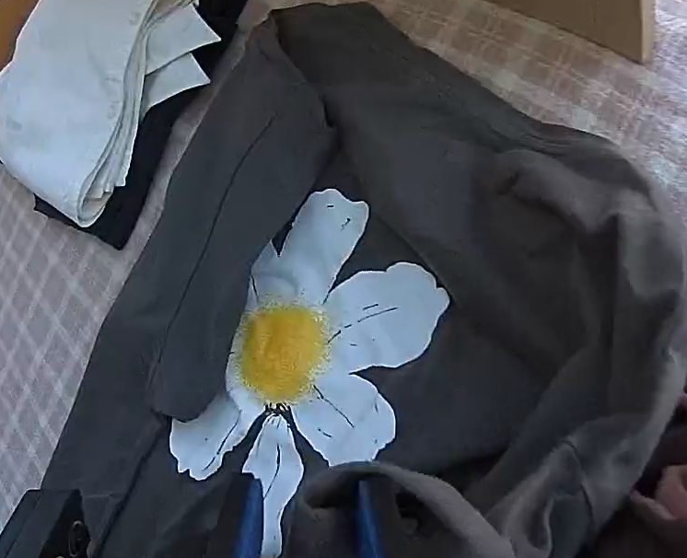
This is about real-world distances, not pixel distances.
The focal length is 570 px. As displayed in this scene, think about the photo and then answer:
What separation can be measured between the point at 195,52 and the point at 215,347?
21.4 cm

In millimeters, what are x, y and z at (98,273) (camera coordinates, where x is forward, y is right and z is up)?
(407, -188, 7)

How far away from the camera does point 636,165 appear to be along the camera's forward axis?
205mm

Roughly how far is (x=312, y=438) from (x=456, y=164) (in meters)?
0.16

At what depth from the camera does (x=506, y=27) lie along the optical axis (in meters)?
0.28

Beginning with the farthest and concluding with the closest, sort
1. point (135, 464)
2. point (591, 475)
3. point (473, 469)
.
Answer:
point (135, 464), point (473, 469), point (591, 475)

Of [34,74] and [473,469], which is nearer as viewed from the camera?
[473,469]

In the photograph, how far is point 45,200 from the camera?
1.318ft

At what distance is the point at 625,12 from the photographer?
21.6 centimetres

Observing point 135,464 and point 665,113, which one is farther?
point 135,464

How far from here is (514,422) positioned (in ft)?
0.75

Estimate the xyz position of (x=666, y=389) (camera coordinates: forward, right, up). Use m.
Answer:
(0.152, 0.100, -0.031)

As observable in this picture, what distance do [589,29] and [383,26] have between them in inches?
4.72

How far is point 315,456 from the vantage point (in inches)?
11.10

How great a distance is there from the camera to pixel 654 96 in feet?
0.78

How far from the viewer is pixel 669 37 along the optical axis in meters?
0.23

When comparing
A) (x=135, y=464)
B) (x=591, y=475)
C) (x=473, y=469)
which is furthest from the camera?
(x=135, y=464)

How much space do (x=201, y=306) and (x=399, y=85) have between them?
0.17m

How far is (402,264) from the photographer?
0.28 metres

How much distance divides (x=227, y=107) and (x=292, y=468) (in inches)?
8.33

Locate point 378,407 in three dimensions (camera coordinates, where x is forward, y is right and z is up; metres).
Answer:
(0.269, 0.017, -0.062)

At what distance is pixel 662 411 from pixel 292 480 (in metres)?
0.20

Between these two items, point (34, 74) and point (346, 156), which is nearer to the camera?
point (346, 156)
